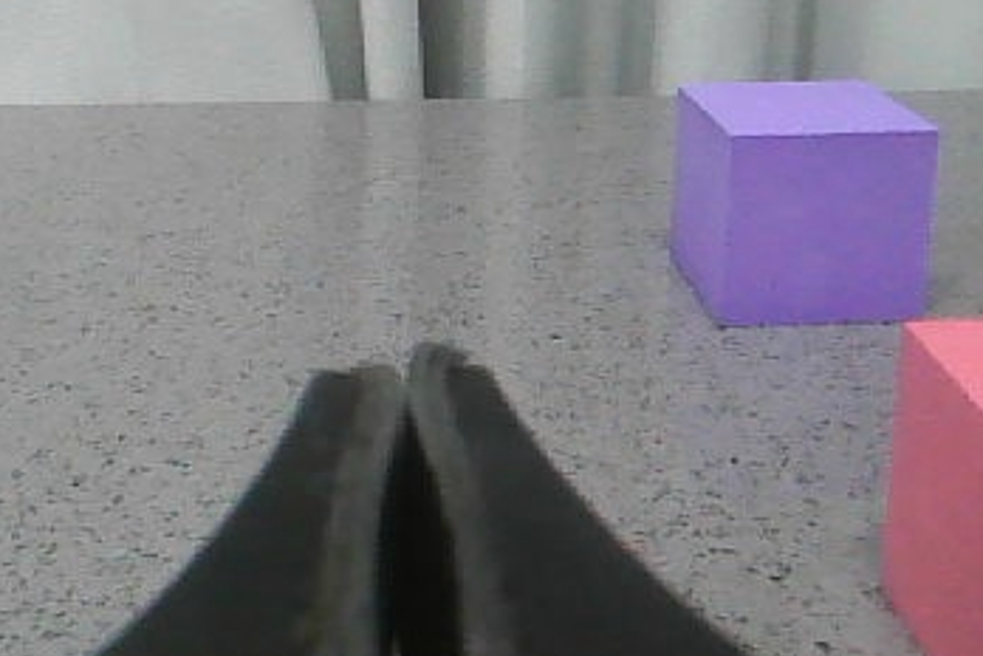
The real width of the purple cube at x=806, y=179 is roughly 8 cm.
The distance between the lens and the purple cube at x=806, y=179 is 40 cm.
